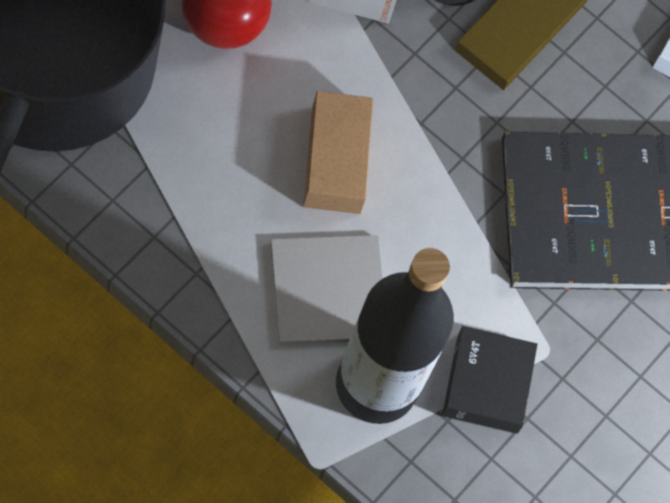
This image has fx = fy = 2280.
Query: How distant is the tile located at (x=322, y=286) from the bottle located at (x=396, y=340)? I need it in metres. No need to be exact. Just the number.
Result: 0.2
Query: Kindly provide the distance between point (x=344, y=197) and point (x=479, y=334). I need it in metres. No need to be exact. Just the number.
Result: 0.2
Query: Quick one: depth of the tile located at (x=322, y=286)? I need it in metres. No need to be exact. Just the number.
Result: 2.1
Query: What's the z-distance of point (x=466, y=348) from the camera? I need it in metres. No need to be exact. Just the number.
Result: 2.0
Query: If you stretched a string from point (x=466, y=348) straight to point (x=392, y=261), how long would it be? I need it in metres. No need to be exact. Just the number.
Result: 0.1
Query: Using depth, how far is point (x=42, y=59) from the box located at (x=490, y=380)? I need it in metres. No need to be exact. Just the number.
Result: 0.5
